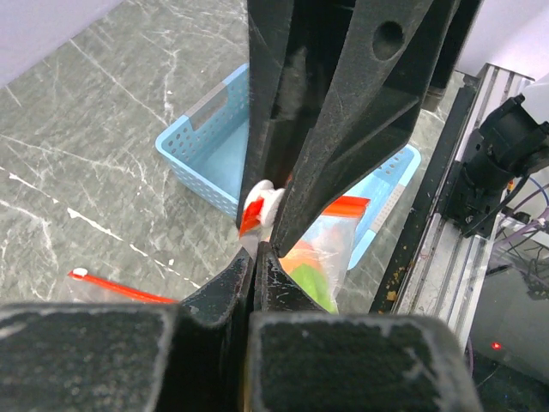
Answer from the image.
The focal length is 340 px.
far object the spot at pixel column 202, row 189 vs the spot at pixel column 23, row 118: the spot at pixel column 23, row 118
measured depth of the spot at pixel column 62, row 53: 63 cm
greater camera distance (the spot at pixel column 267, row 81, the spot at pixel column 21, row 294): the spot at pixel column 21, row 294
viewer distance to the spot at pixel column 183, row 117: 45 cm
